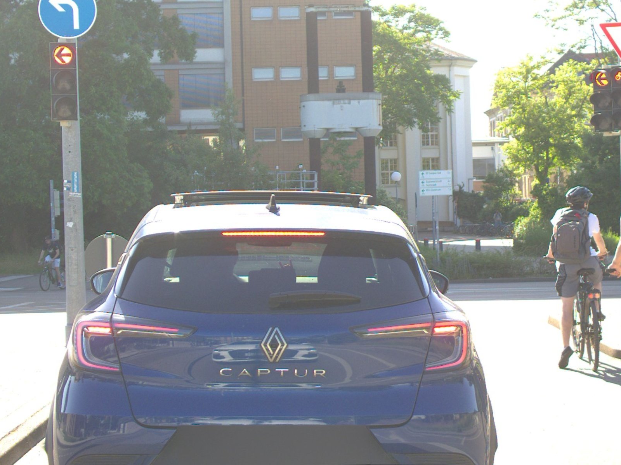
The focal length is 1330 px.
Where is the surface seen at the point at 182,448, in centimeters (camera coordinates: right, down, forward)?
(-47, 79, 489)

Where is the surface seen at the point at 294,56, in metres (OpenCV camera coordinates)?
(-0.97, -10.47, 79.46)

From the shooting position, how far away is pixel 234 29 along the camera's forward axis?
261 ft

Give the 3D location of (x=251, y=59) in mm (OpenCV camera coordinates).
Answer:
(-3509, -10261, 79451)

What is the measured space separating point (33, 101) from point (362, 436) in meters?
50.1

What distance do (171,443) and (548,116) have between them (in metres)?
72.5

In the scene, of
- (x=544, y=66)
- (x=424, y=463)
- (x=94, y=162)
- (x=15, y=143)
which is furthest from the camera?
(x=544, y=66)

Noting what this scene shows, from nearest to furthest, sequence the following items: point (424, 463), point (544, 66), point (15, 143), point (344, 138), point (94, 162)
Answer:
point (424, 463) < point (15, 143) < point (94, 162) < point (344, 138) < point (544, 66)

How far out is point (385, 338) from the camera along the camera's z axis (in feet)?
16.4

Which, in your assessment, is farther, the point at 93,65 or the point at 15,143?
the point at 93,65

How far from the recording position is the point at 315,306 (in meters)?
4.92

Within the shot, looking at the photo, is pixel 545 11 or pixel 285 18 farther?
pixel 285 18

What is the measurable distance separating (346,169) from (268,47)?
17957 mm

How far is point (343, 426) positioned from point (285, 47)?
75.5 m

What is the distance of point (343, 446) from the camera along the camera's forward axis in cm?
485

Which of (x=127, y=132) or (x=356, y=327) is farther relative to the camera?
(x=127, y=132)

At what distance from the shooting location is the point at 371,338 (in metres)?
4.90

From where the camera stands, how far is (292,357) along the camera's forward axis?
4.83 meters

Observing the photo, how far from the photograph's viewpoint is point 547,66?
232ft

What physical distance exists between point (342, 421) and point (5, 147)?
158ft

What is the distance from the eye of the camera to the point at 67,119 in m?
52.9

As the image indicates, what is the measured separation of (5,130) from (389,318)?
48266 millimetres

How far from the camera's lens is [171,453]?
4.83 m
